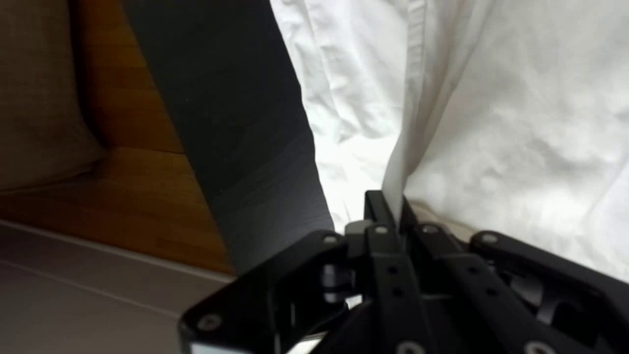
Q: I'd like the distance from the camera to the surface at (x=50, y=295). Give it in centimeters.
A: That's 91.1 cm.
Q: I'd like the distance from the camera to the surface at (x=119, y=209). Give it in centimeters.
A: That's 110.6 cm.
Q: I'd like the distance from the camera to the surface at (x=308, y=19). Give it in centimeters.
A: That's 27.0 cm.
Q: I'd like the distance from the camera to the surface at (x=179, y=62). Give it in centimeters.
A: That's 33.3 cm.
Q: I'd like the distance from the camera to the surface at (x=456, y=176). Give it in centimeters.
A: That's 24.0 cm.
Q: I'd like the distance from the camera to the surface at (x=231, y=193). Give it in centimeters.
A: That's 35.1 cm.
